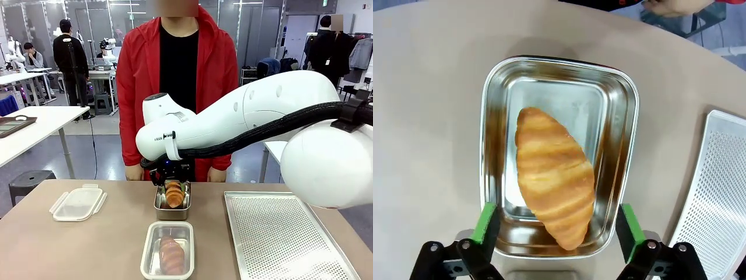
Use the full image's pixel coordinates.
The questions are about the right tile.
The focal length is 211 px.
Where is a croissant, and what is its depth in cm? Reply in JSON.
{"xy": [554, 175], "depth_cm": 17.5}
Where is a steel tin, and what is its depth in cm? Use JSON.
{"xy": [624, 116], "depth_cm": 18.2}
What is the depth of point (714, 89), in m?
0.229
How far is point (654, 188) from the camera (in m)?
0.253
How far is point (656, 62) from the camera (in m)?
0.212
